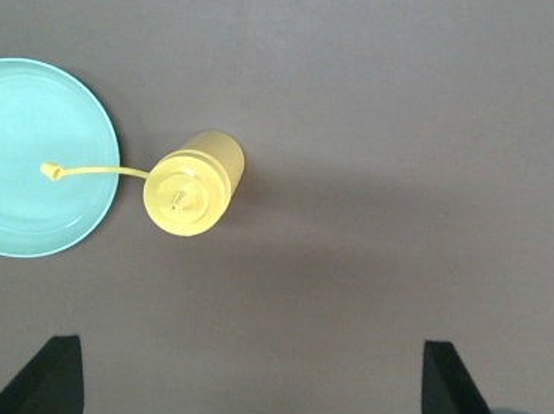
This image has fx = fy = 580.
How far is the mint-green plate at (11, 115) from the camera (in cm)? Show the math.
Actual size ≈ 19.7 cm
Edges: (17, 59), (17, 256)
Apparent size = 256 − 59 = 197 px
Distance from the camera = focal length × actual size / apparent size = 580 × 19.7 / 197 = 58.0 cm
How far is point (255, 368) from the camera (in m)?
0.620
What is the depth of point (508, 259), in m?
0.607
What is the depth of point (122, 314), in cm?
61.1
